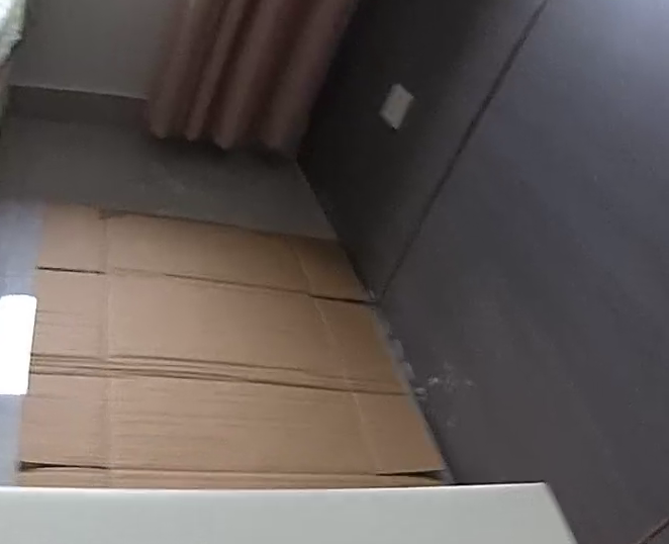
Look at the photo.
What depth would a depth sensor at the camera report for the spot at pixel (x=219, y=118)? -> It's 158 centimetres away.
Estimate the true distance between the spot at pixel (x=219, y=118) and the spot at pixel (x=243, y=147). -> It's about 21 centimetres.
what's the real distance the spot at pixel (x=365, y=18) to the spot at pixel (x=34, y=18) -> About 82 centimetres.
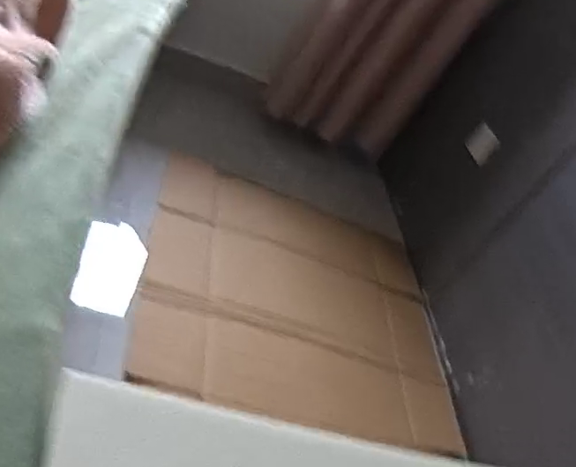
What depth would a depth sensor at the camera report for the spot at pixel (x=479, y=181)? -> It's 131 centimetres away.
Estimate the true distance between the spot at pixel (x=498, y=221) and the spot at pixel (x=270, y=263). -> It's about 53 centimetres.
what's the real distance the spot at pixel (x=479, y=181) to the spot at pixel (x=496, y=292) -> About 33 centimetres.
